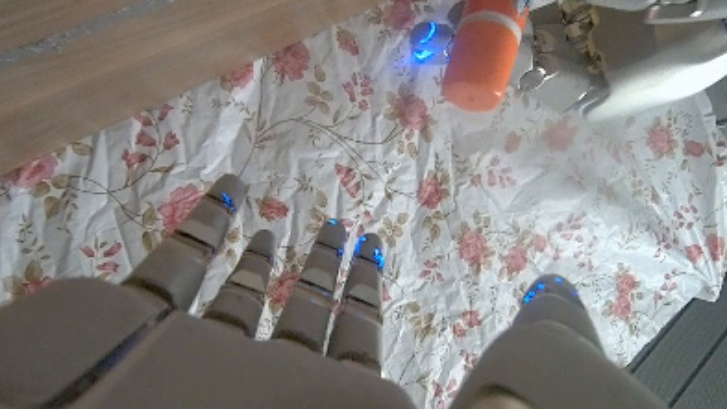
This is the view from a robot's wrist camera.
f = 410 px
Can you tell how far the spot at pixel (189, 17) is from the camera in centimetres?
=> 37.3
How far does the capped stick at (485, 45) lie from the point of view of this shot in centimetres?
=> 18.1
How far off is the spot at pixel (124, 10) from the capped stick at (485, 45) in centimetres?
=> 26.4
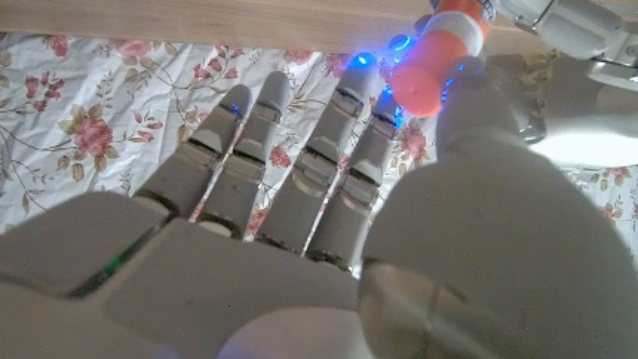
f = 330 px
Can you tell how far the spot at pixel (68, 55) is from the camera in centimetres?
=> 49.5
How far does the spot at pixel (174, 82) lie from the point of view of this shot in centimetres?
=> 54.6
How far off is the spot at pixel (70, 140) from the spot at pixel (300, 107) in centimetres?
=> 37.7
